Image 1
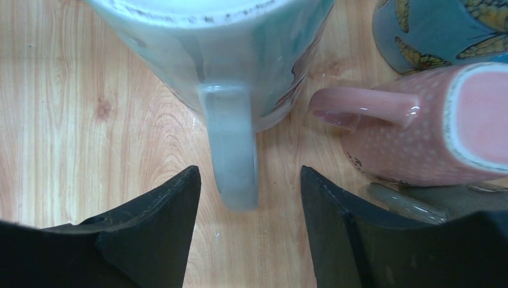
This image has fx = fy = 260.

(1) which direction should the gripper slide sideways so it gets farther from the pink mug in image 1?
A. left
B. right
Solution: A
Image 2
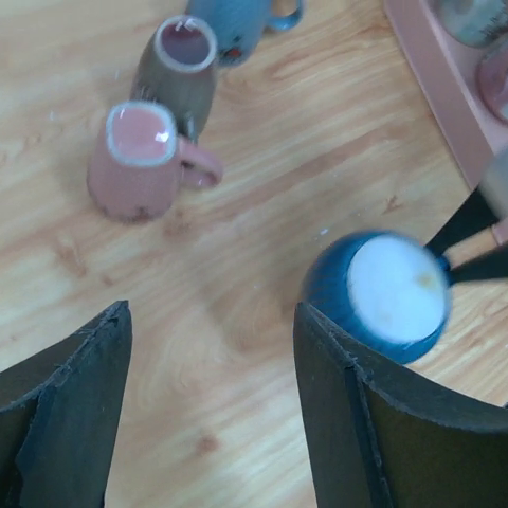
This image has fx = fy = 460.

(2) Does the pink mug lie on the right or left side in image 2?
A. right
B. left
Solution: B
